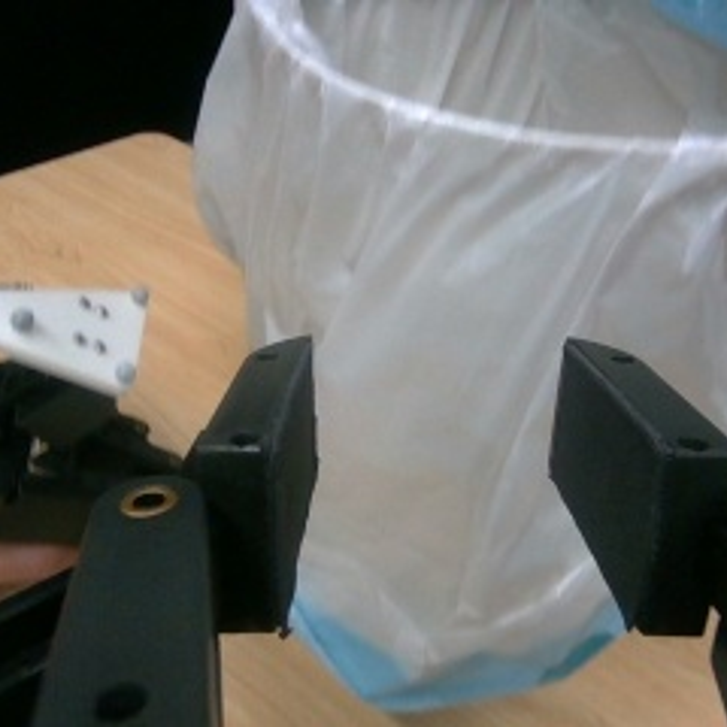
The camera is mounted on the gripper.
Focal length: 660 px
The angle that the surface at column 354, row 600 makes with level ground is 73°.
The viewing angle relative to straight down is 49°.
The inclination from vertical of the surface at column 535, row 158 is 8°.
